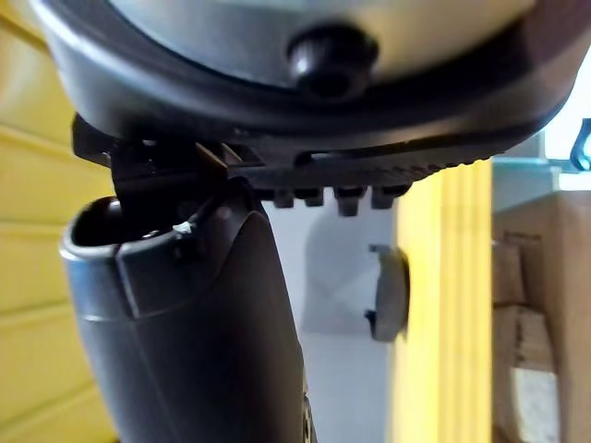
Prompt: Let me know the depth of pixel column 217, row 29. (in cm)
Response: 5

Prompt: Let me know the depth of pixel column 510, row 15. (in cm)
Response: 5

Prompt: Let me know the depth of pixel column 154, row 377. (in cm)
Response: 6

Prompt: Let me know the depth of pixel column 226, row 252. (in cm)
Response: 6

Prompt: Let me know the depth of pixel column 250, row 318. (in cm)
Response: 7

